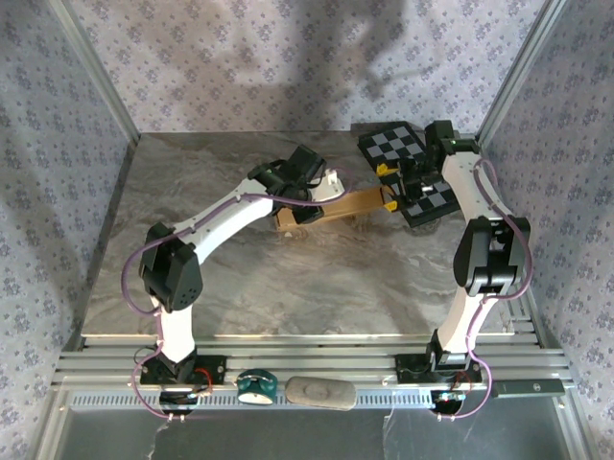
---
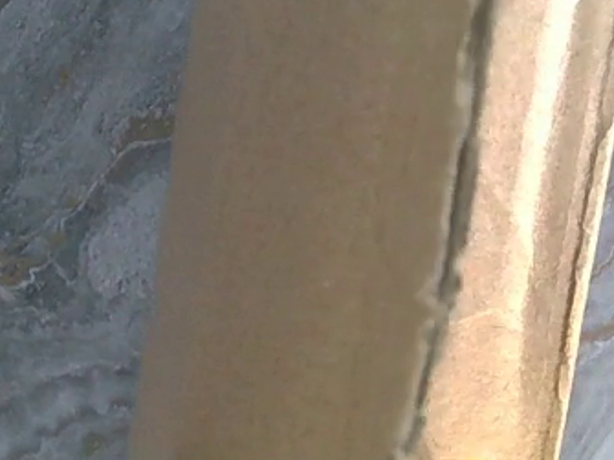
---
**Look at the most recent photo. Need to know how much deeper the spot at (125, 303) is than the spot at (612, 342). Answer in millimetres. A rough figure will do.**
Depth difference is 41 millimeters.

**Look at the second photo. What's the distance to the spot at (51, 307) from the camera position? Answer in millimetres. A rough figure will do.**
Roughly 274 millimeters.

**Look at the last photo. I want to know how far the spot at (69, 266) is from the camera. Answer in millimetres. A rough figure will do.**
Close to 273 millimeters.

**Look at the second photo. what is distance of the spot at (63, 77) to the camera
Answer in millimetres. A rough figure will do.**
274 millimeters from the camera.

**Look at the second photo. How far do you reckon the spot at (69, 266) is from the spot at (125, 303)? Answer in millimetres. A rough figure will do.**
The distance is about 28 millimeters.

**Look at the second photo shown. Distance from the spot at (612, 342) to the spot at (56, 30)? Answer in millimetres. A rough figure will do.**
Looks like 228 millimeters.

